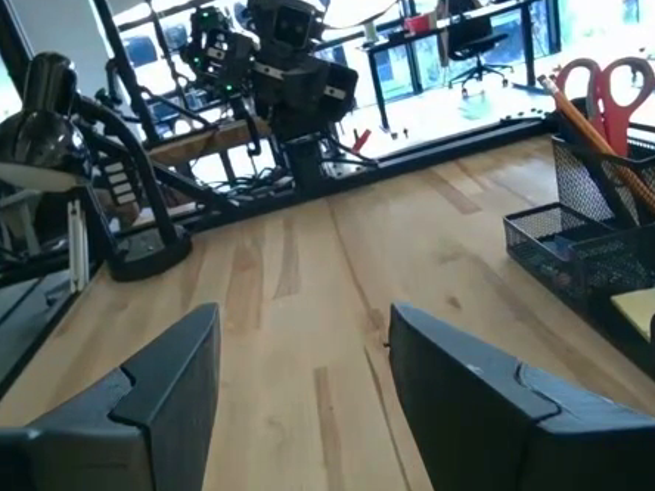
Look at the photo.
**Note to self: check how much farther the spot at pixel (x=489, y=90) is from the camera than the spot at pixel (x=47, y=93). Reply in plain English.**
The range offset of the spot at pixel (x=489, y=90) beyond the spot at pixel (x=47, y=93) is 411.6 cm.

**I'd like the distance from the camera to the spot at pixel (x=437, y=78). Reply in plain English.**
The spot at pixel (x=437, y=78) lies at roughly 461.1 cm from the camera.

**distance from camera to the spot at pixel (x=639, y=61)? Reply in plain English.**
The scene depth at the spot at pixel (x=639, y=61) is 42.2 cm.

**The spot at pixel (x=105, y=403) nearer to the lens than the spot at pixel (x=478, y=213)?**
Yes.

